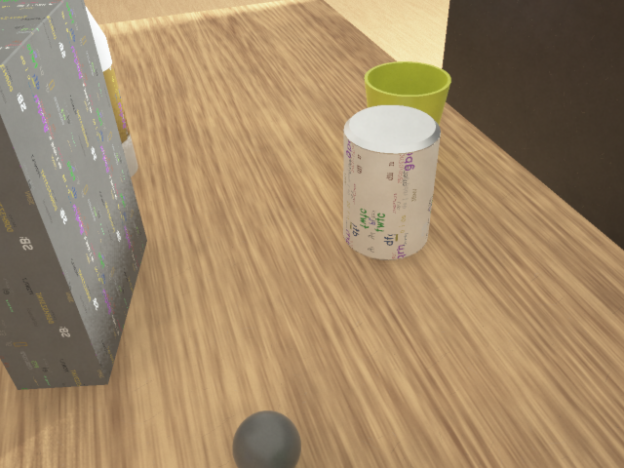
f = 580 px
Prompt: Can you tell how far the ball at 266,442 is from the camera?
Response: 314mm

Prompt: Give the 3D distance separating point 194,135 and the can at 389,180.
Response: 315mm

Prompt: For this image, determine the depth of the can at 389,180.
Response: 432mm

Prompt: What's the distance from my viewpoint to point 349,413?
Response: 371mm

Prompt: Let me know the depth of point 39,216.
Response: 304mm

